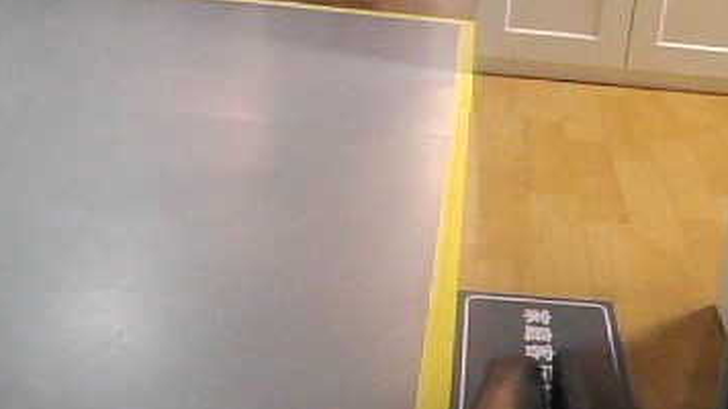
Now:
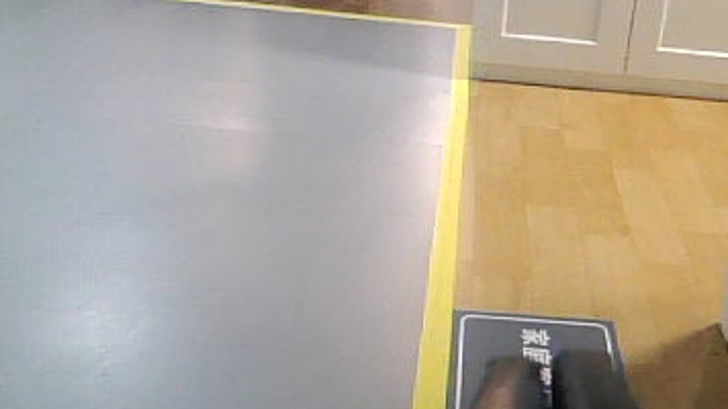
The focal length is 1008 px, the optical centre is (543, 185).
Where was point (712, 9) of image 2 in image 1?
[711, 4]
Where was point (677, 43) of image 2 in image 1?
[677, 38]
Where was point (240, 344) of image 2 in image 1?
[252, 322]
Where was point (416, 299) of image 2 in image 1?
[421, 281]
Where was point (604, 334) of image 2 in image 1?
[603, 314]
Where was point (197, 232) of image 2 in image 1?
[210, 217]
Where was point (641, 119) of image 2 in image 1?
[640, 112]
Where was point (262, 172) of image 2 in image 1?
[272, 161]
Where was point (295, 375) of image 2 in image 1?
[306, 351]
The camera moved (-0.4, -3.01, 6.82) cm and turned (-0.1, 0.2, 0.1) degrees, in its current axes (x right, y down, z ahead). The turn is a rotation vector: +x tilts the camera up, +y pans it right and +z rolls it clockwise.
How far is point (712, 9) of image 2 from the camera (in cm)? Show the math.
In image 1: (711, 4)
Lens distortion: small
Corrected for the turn = (711, 4) rotated by (0.1, -0.2, -0.1) degrees = (707, 2)
Parallax in y = 2 - 9 = -7 px, too small to triangulate
Estimated depth ≈ 318.5 cm
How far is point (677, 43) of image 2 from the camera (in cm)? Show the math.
In image 1: (677, 38)
Lens distortion: small
Corrected for the turn = (677, 38) rotated by (0.1, -0.2, -0.1) degrees = (673, 36)
Parallax in y = 36 - 43 = -7 px, too small to triangulate
Estimated depth ≈ 323.1 cm
